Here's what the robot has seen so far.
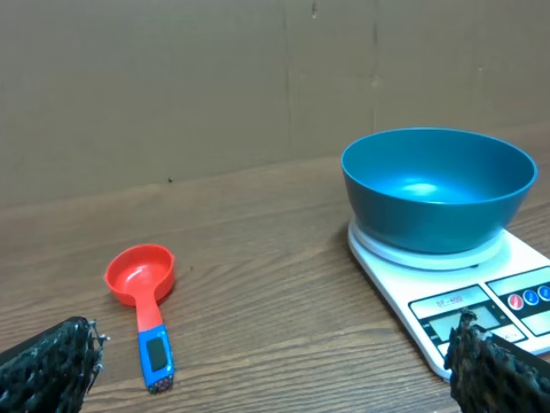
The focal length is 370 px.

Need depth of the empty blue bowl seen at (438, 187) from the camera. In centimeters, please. About 40.9 centimetres
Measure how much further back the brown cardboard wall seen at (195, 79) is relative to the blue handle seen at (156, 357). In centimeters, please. About 26.4 centimetres
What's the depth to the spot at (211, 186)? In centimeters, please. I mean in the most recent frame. About 56.7 centimetres
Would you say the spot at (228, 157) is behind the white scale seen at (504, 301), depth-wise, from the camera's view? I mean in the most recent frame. Yes
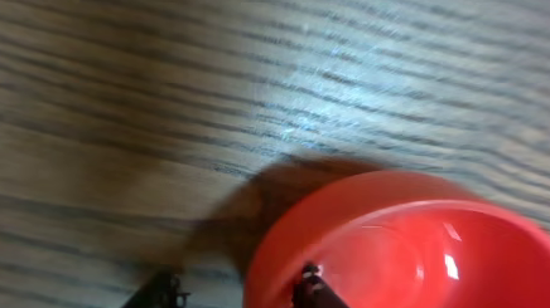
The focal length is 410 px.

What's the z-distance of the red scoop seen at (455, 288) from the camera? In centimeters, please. About 10.6 centimetres
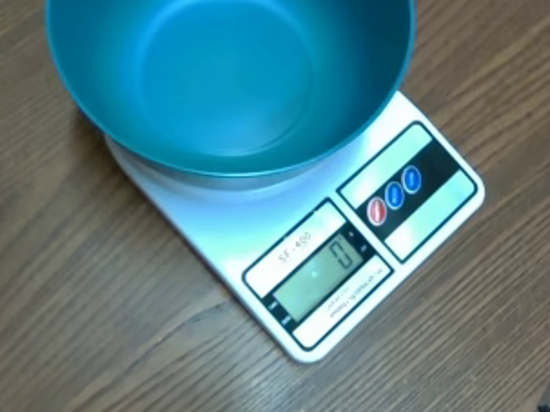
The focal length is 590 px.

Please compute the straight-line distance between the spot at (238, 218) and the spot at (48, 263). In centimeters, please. About 11.2 centimetres
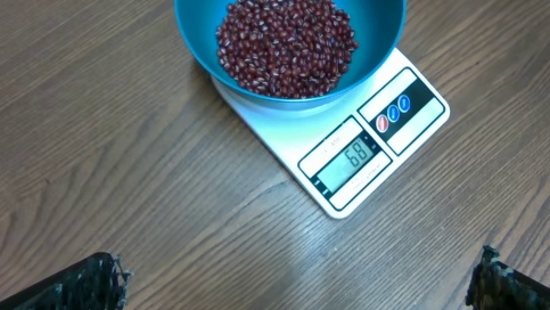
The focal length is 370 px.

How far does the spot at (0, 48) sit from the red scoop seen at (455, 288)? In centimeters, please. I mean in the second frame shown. About 12.3 centimetres
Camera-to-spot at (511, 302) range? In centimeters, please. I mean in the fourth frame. About 7.7 centimetres
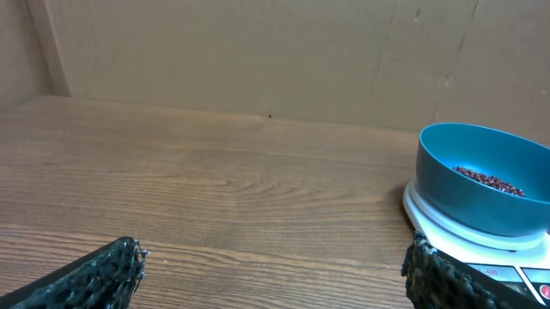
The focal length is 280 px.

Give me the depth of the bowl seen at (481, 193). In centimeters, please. About 26.1 centimetres
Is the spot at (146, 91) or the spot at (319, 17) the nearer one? The spot at (319, 17)
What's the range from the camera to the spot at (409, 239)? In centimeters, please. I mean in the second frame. About 10.4 centimetres
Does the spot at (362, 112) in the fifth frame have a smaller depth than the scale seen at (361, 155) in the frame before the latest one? No
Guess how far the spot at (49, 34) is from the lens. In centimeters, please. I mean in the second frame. About 8.9 centimetres
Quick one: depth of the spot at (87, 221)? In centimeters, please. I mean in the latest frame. About 31.7 centimetres
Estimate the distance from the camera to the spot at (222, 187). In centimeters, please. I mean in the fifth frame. About 38.8 centimetres
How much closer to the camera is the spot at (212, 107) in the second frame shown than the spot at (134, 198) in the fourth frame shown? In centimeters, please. 23.8 centimetres
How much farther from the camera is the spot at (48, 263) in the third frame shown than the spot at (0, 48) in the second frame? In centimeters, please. 23.9 centimetres
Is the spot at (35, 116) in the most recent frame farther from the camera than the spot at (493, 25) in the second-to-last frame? Yes
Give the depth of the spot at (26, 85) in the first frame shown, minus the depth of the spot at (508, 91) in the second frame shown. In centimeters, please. 39.7 centimetres
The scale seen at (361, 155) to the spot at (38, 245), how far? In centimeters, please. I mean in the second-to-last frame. About 28.7 centimetres
